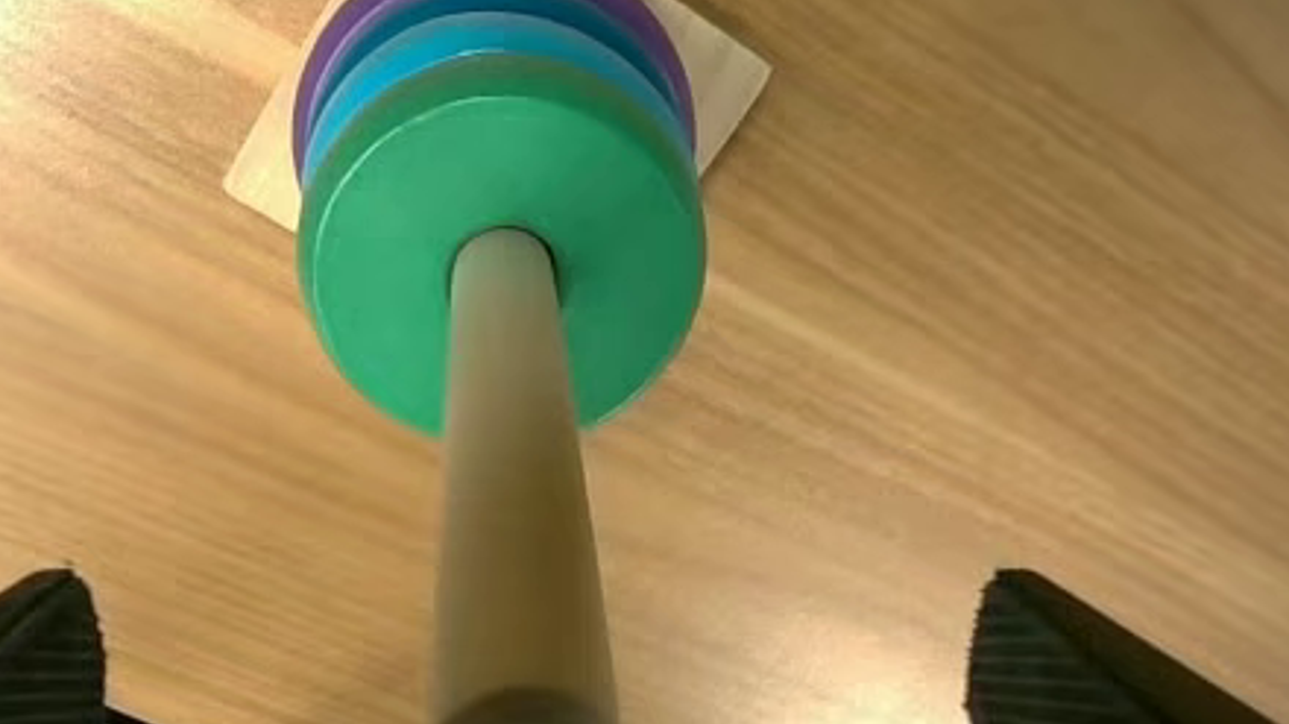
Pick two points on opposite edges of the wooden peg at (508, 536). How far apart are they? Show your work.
True span ≈ 1.3 cm
Edges: (440, 536), (593, 536)
Apparent span = 593 - 440 = 153 px
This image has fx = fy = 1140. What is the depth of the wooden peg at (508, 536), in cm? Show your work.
Depth = focal length × true span / apparent span = 1140 × 1.3 / 153 = 9.7 cm
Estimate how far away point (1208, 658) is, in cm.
31.7
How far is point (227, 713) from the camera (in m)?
0.309
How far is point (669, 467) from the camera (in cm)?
28.7
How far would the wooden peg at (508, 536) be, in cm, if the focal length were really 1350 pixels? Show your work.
Depth = focal length × true span / apparent span = 1350 × 1.3 / 153 = 11.5 cm
